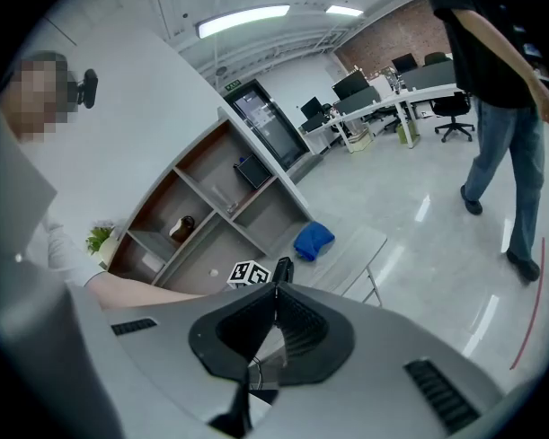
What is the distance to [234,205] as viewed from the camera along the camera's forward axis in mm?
597

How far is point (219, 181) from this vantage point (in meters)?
0.57

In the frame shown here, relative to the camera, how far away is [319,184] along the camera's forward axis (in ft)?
8.21

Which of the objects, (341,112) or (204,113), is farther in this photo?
(341,112)

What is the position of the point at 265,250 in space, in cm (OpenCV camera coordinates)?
(-4.1, 14.1, 60.2)

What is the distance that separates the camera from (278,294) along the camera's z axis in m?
0.10

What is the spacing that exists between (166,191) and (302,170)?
10.596 feet

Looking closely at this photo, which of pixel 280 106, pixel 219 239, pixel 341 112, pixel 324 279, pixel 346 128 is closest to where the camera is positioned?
pixel 324 279

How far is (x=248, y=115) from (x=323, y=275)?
383.5 centimetres

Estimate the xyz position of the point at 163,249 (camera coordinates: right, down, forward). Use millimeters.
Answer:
(-476, 128, 491)

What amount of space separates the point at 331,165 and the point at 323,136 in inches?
57.67

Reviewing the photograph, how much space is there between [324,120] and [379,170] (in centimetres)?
157.8

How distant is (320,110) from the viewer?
89.10 inches

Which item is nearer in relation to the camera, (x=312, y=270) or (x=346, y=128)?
(x=312, y=270)

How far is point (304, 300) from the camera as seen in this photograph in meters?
0.08

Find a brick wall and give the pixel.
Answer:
(387, 30)

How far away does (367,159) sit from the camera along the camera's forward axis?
6.470 ft

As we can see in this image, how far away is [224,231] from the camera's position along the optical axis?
2.102 ft
